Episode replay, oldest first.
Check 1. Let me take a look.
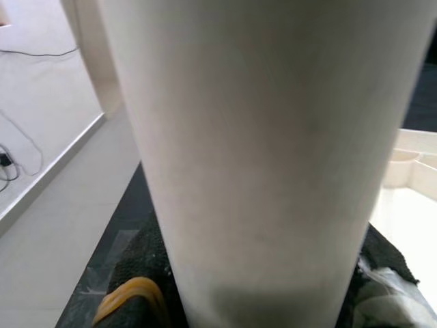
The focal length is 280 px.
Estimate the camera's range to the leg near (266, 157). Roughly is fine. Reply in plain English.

The range from the camera to the leg near (266, 157) is 0.05 metres.

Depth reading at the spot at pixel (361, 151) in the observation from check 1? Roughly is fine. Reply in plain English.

The scene depth at the spot at pixel (361, 151) in the observation from check 1 is 0.05 metres.

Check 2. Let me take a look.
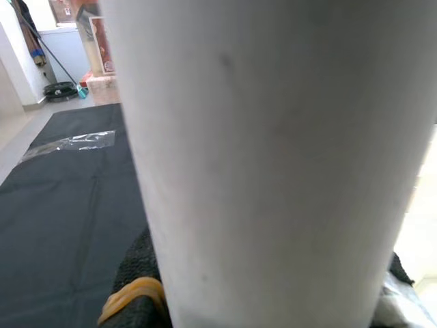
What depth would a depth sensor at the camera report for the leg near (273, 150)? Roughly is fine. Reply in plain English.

In this image, the depth of the leg near (273, 150) is roughly 0.05 metres.

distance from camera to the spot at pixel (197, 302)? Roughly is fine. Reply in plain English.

The distance from the camera to the spot at pixel (197, 302) is 0.06 metres.

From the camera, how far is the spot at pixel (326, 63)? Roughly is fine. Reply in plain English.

The estimated depth of the spot at pixel (326, 63) from the camera is 0.04 metres.

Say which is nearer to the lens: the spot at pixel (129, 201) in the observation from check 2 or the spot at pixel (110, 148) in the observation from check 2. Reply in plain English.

Of the spot at pixel (129, 201) in the observation from check 2 and the spot at pixel (110, 148) in the observation from check 2, the camera is closer to the spot at pixel (129, 201) in the observation from check 2.

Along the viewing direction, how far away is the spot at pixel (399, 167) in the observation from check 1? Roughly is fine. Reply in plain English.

Relative to the camera, the spot at pixel (399, 167) in the observation from check 1 sits at a depth of 0.33 metres.

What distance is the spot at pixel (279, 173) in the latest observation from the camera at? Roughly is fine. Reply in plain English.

The image puts the spot at pixel (279, 173) in the latest observation at a depth of 0.05 metres.

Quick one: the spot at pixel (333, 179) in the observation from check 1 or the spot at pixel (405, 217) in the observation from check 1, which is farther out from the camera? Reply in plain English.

Checking the spot at pixel (405, 217) in the observation from check 1 against the spot at pixel (333, 179) in the observation from check 1, the farther from the camera turns out to be the spot at pixel (405, 217) in the observation from check 1.

